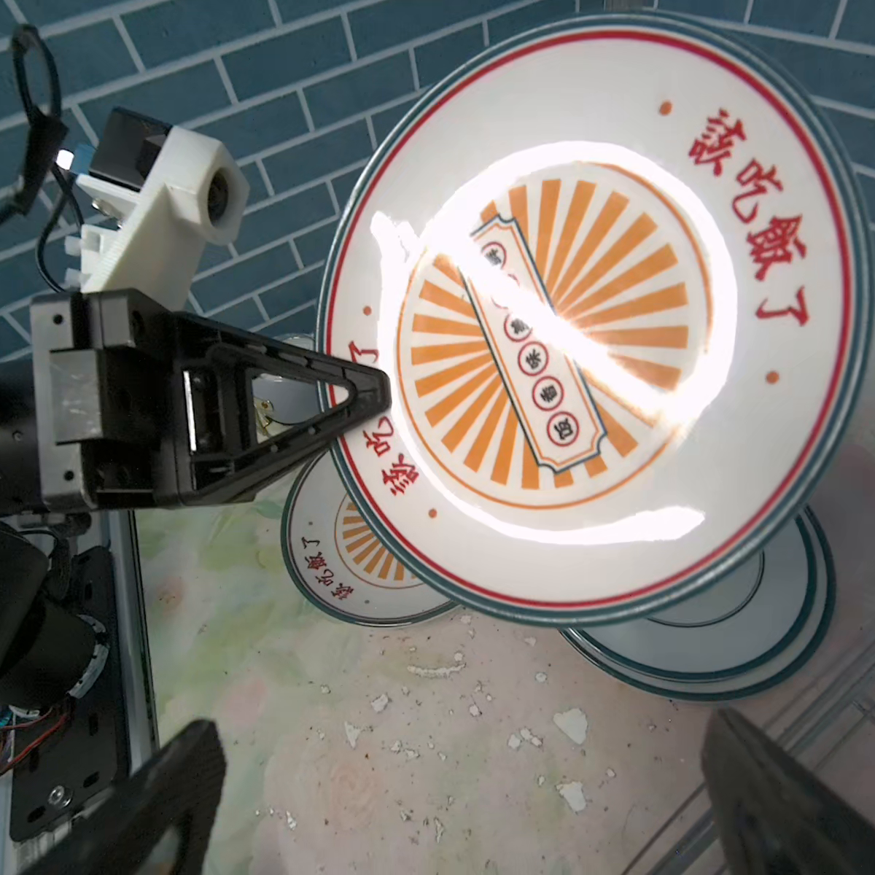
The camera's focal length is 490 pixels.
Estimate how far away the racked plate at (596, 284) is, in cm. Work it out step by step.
Physical size ≈ 17.4 cm
Opposite edges: (330, 353), (870, 285)
Size in pixels = √((870 - 330)² + (353 - 285)²) = 544 px
Distance = focal length × physical size / size in pixels = 490 × 17.4 / 544 = 15.7 cm
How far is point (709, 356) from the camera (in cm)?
14.8
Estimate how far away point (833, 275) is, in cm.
12.5
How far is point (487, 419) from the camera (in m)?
0.186
